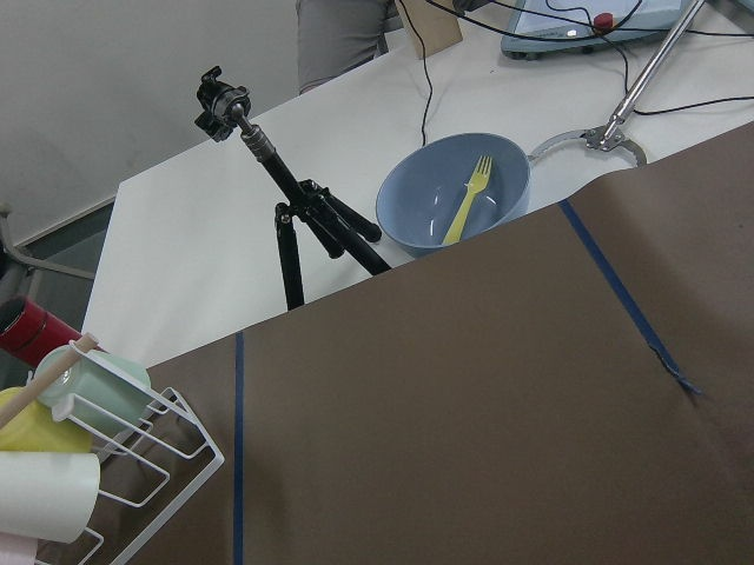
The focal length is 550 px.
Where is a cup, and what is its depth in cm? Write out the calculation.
Position in the image: (48, 493)
Edge pixels: (50, 453), (50, 539)
Span in pixels = 539 - 453 = 86 px
Real span: about 6.9 cm
Depth = focal length * real span / span in pixels = 550 * 6.9 / 86 = 44.1 cm
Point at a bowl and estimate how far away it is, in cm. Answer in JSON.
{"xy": [420, 197], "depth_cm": 73.7}
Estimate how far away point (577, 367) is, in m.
0.468
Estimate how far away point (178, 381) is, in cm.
64.1
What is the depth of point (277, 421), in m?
0.554
